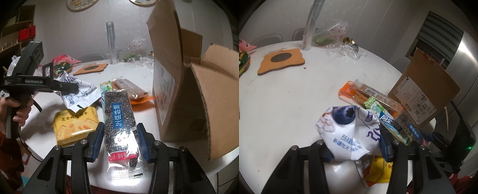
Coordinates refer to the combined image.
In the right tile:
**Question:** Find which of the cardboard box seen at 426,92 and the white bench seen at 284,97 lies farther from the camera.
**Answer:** Probably the cardboard box.

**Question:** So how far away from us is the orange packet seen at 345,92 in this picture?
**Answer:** Maybe 21.8 centimetres.

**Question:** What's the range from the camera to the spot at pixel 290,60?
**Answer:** 23.3 centimetres from the camera.

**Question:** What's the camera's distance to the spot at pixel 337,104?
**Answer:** 19.8 centimetres from the camera.

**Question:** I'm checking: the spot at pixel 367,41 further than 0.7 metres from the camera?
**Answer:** yes

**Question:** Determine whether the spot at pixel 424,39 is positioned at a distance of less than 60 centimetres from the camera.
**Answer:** no

